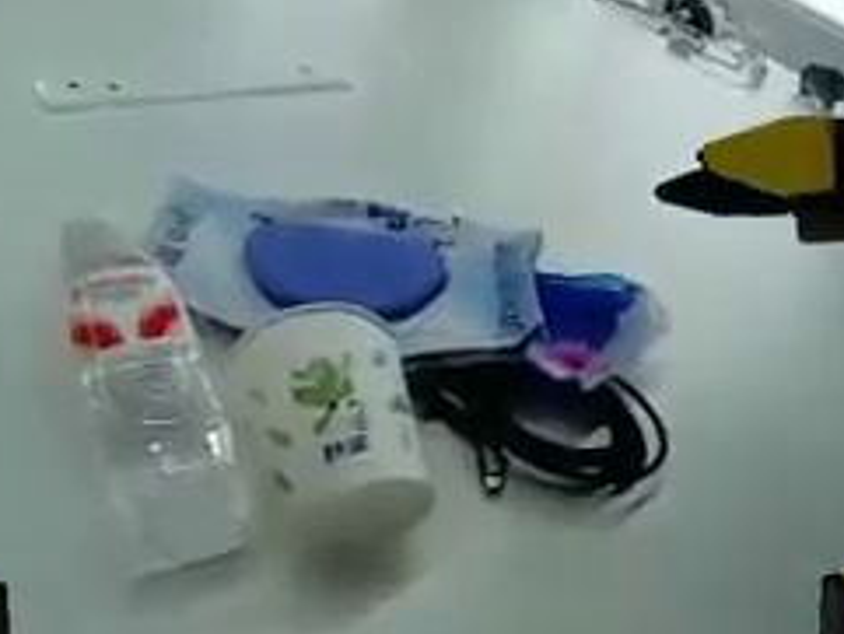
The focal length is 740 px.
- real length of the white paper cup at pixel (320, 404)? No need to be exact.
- 9 cm.
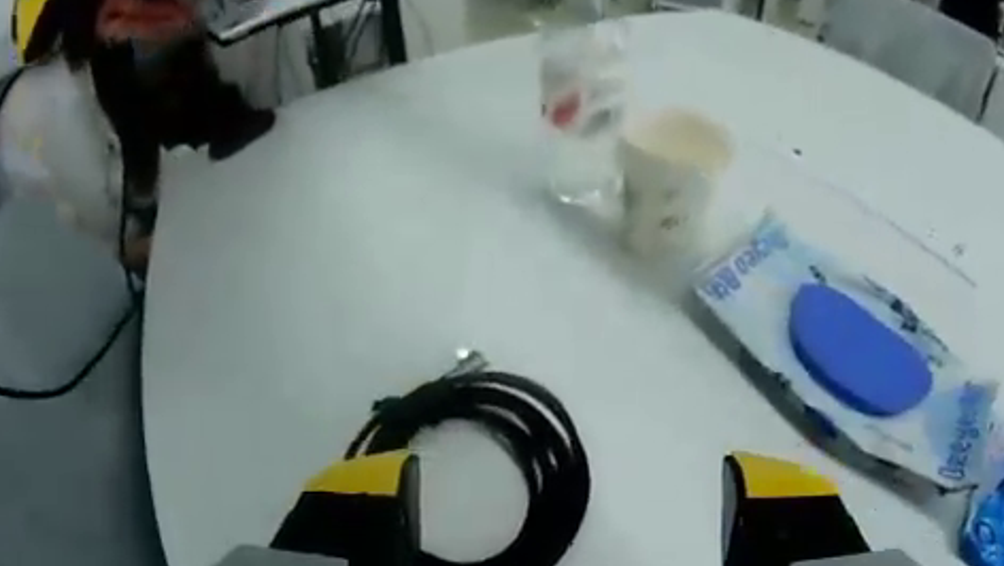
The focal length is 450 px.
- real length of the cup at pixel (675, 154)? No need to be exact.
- 9 cm.
